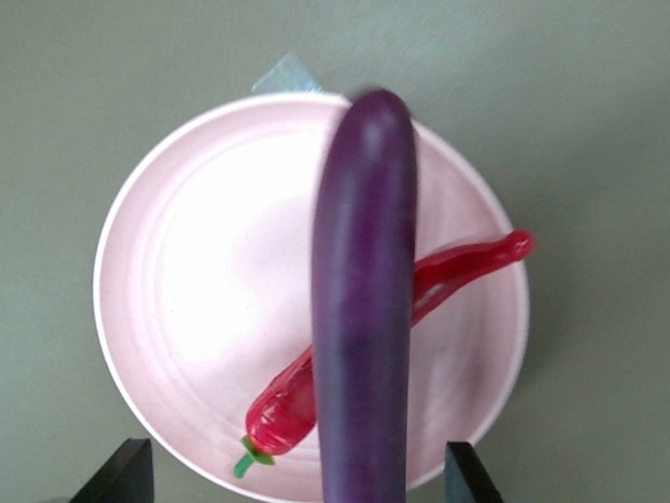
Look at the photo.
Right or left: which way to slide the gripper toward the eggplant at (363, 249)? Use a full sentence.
Relative to the gripper, the eggplant at (363, 249) is on the right.
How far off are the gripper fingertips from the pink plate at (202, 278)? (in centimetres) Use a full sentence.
Measured at the fingertips, my distance to the pink plate at (202, 278) is 10.7 centimetres.
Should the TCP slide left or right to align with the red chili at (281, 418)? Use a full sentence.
The red chili at (281, 418) is positioned to the gripper's left.
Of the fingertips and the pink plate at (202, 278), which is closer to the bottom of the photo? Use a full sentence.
The fingertips are nearer the bottom of the photo than the pink plate at (202, 278).
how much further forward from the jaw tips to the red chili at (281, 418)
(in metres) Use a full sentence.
Counting only the direction the gripper points, the red chili at (281, 418) is ahead of the jaw tips by 0.063 metres.
